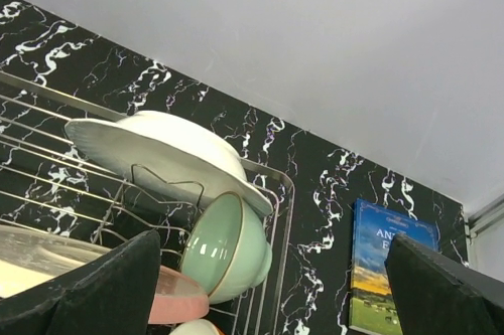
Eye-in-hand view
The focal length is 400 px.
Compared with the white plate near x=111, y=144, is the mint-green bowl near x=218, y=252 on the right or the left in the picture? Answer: right
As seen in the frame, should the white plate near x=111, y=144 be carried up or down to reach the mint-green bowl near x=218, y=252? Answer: down
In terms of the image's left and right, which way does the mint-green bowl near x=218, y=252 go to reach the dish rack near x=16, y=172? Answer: left
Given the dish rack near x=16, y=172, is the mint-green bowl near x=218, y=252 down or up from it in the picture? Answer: down
